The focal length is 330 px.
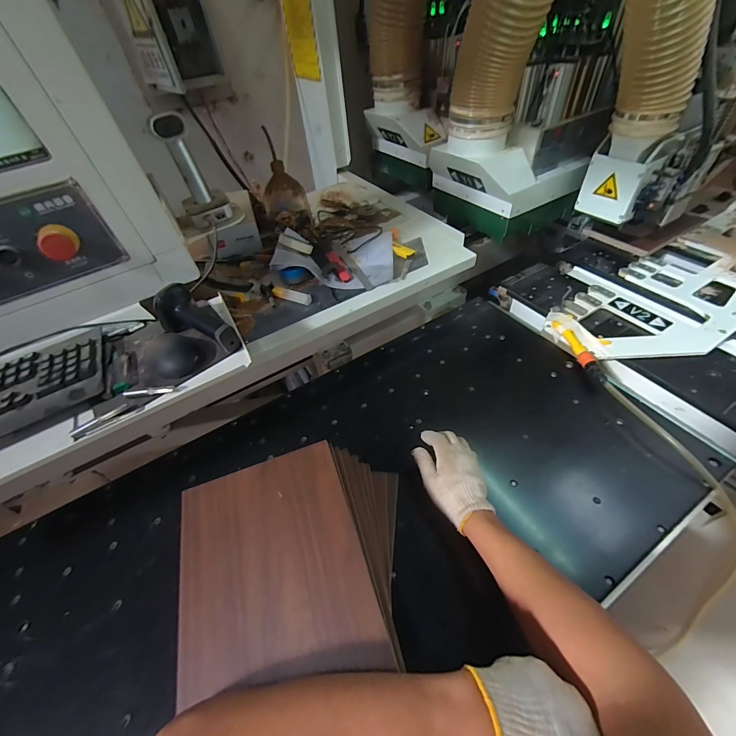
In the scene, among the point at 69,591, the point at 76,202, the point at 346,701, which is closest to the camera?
the point at 346,701

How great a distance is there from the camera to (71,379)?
0.493 metres

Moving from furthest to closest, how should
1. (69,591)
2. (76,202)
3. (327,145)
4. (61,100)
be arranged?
(327,145) → (69,591) → (76,202) → (61,100)

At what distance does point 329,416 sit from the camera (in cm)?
71.0

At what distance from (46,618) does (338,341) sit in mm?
896

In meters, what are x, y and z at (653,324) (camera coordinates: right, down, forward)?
(0.673, -0.102, 0.789)

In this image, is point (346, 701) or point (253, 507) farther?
point (253, 507)

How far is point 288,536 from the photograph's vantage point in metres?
0.395

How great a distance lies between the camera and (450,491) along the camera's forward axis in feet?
1.685

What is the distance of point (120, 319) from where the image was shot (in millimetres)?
591

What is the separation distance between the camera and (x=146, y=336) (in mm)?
579

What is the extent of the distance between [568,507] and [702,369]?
47.0 cm

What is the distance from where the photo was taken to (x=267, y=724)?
0.244 meters

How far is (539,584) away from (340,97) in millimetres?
1365

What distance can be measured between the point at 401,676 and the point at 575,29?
1282 mm

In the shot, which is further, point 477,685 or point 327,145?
point 327,145

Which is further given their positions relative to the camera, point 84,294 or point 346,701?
point 84,294

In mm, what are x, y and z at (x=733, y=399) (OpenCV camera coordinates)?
(700, 61, 641)

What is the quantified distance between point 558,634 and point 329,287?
0.693 meters

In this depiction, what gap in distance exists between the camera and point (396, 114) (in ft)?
3.468

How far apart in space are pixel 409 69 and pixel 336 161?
35.7cm

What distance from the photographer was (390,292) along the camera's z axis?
2.492 feet

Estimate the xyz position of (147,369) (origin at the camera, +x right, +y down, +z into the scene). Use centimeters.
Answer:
(-34.6, 0.2, 52.6)
